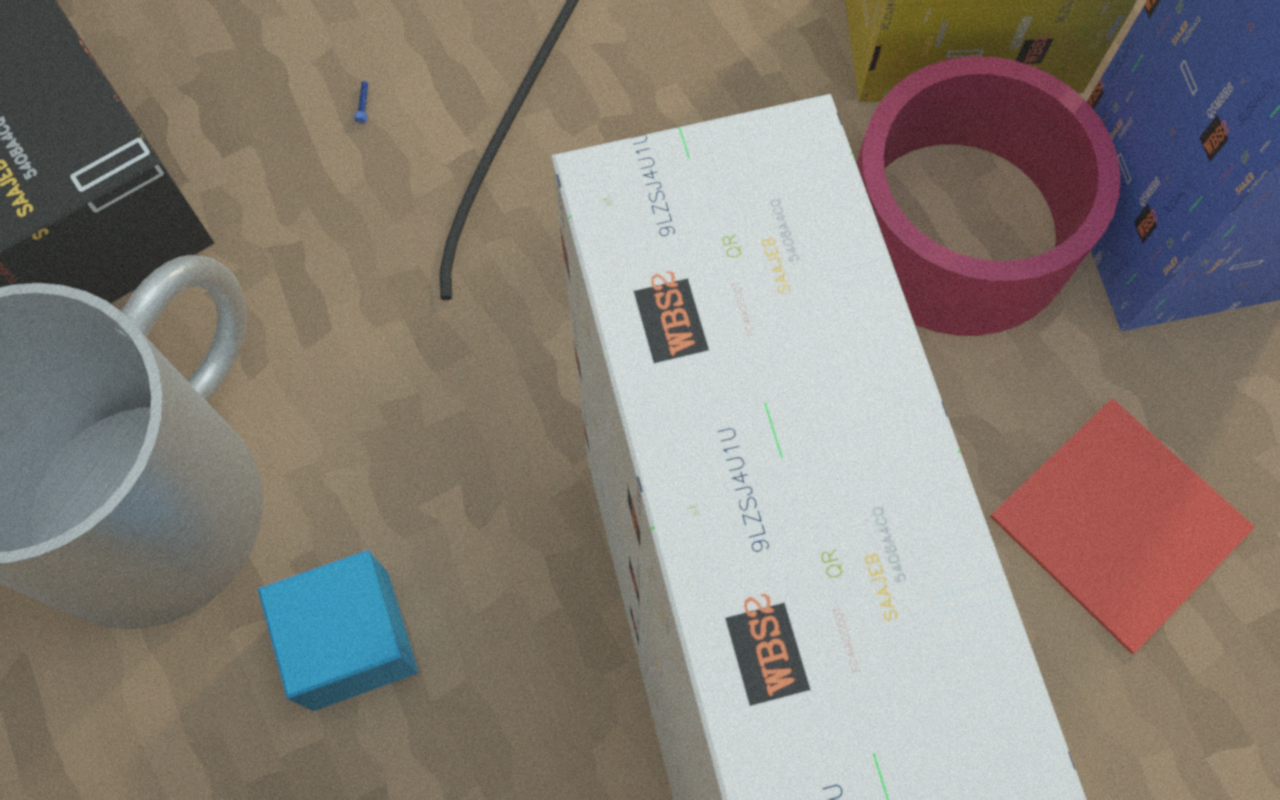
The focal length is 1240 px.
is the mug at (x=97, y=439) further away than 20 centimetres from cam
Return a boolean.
true
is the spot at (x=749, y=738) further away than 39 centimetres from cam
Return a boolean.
false
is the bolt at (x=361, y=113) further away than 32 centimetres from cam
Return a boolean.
true
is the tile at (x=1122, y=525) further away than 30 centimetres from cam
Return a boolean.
true
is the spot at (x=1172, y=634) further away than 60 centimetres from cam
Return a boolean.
false
